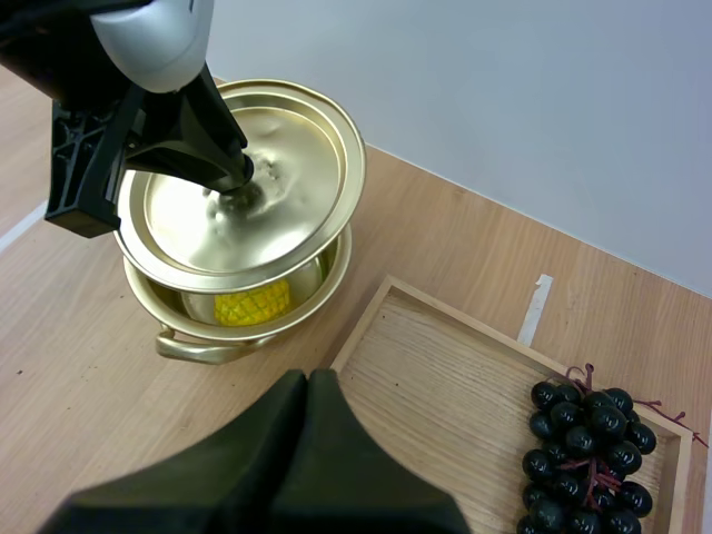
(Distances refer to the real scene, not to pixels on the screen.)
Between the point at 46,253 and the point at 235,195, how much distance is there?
0.226m

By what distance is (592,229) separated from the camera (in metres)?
0.416

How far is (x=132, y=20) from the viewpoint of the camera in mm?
124

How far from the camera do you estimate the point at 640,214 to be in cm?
37.8

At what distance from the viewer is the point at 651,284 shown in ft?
1.354

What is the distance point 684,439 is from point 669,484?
0.035m

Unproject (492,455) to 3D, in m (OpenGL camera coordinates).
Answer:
(0.097, -0.136, -0.317)

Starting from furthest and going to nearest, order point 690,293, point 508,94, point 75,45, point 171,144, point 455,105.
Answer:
point 690,293 → point 455,105 → point 508,94 → point 171,144 → point 75,45

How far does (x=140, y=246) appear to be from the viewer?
0.264 m

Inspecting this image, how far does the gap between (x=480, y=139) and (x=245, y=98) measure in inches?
8.41

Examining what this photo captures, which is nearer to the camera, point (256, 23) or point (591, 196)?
point (591, 196)

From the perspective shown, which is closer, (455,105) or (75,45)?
(75,45)

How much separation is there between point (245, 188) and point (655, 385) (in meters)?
0.368

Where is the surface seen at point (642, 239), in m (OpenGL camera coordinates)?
(0.261, 0.030, -0.397)

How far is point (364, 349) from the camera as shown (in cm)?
35.0

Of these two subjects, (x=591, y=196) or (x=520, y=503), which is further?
(x=591, y=196)

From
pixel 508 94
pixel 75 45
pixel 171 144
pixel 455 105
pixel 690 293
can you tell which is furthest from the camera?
pixel 690 293

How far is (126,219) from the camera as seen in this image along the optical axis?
0.271 meters

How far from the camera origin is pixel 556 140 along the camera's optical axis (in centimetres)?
36.3

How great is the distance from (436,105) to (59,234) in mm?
366

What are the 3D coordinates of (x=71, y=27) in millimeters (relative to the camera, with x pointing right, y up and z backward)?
(-95, 81, -141)

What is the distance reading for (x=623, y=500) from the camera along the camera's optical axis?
27.5cm

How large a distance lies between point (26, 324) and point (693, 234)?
1.856ft
